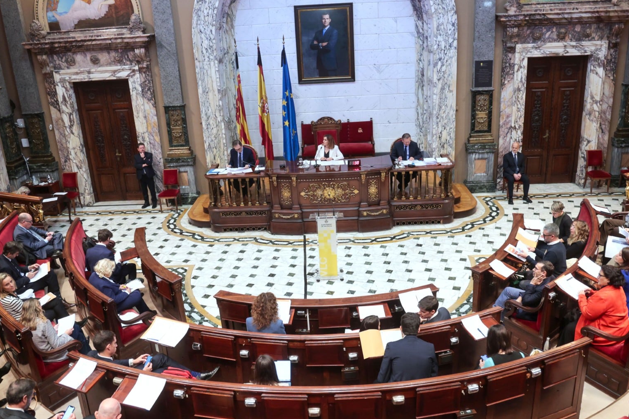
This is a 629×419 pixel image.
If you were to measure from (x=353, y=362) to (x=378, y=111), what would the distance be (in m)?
8.64

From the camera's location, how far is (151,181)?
11.1 metres

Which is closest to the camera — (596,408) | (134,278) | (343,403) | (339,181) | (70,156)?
(343,403)

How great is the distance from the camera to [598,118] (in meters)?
10.8

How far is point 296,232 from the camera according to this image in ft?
31.3

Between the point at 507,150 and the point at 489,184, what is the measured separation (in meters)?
0.80

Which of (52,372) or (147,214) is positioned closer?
(52,372)

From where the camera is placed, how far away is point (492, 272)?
6.15 metres

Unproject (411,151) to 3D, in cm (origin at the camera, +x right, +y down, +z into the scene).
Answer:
(187, -112, 1025)

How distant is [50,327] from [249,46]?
336 inches

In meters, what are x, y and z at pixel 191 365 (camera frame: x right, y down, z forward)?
(-1.19, 1.51, 5.19)

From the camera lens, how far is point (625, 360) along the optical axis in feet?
15.7

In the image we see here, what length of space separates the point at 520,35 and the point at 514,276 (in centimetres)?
604

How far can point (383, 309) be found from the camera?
5.21 metres

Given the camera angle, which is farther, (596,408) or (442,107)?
(442,107)

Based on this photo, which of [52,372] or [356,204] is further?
[356,204]

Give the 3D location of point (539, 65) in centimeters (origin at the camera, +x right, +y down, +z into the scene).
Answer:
(453, -290, 1067)

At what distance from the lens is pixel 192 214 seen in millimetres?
10362

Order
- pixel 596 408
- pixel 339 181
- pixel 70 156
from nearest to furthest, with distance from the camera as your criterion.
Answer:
pixel 596 408 < pixel 339 181 < pixel 70 156

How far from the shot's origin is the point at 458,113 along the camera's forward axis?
35.6 ft

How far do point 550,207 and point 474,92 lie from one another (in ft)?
8.83

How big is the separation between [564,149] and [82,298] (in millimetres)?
9743

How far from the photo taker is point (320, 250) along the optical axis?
759 centimetres
